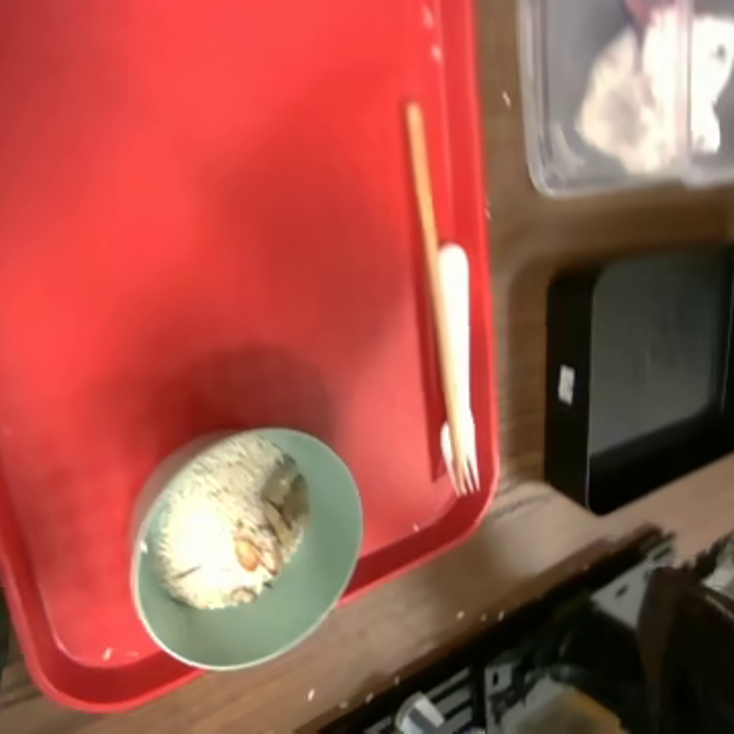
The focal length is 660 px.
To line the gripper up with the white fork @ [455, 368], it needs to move 8.2 centimetres right.
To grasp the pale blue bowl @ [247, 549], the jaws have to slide left.
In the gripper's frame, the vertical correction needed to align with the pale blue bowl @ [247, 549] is 16.2 centimetres down.
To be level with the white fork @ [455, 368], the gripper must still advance 29.9 centimetres.
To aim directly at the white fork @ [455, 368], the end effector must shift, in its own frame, down.
